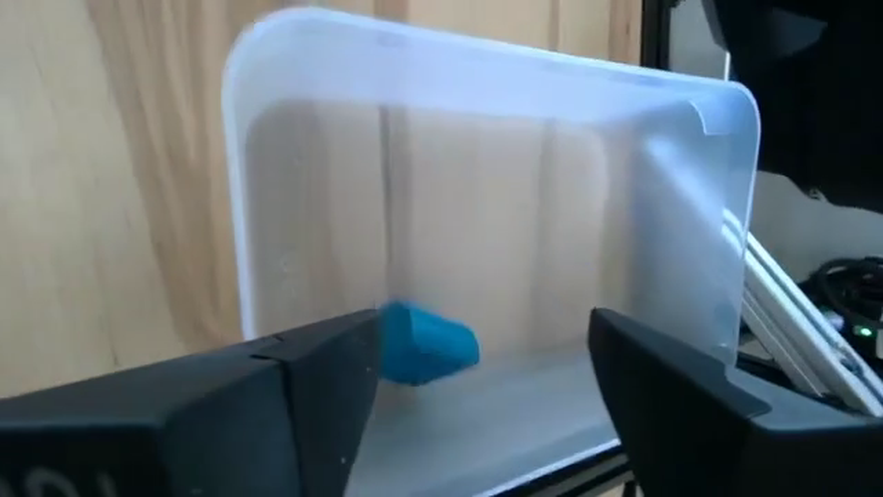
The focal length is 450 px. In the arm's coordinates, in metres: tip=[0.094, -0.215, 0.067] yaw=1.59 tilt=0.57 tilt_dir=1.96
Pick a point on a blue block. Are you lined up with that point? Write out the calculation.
Blue block: at (425, 343)
Going straight down, the gripper lands at: (370, 276)
Error right in the picture ≈ 0.012 m
Error up in the picture ≈ -0.022 m
Picture right, in the arm's axes = (cos(yaw), sin(yaw)) = (cos(1.59), sin(1.59)) = (-0.019, 1.000)
Picture up, in the arm's axes = (-sin(yaw), cos(yaw)) = (-1.000, -0.019)
Move = error right · picture right + error up · picture up = 0.012 · (-0.019, 1.000) + (-0.022) · (-1.000, -0.019) = (0.022, 0.012) m
New position = tip + move = (0.094, -0.215) + (0.022, 0.012) = (0.116, -0.203) m
Length of the move = √(0.022² + 0.012²) = 0.025 m
Lined up (within 0.02 m)? 0.025 ≥ 0.02, so no
